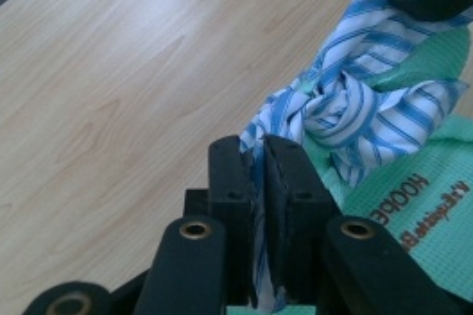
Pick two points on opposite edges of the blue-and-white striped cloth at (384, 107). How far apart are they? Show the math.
True span ≈ 5.0 cm
Opposite edges: (318, 52), (424, 141)
Span in the image = √((424 − 318)² + (141 − 52)²) = 138 px
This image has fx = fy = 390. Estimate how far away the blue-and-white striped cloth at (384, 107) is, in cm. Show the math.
Depth = focal length × true span ÷ span in the image = 390 × 5.0 ÷ 138 = 14.1 cm
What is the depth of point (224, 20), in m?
0.30
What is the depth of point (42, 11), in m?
0.35
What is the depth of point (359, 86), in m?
0.14
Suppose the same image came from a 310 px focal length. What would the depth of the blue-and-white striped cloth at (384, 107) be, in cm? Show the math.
Depth = focal length × true span ÷ span in the image = 310 × 5.0 ÷ 138 = 11.2 cm
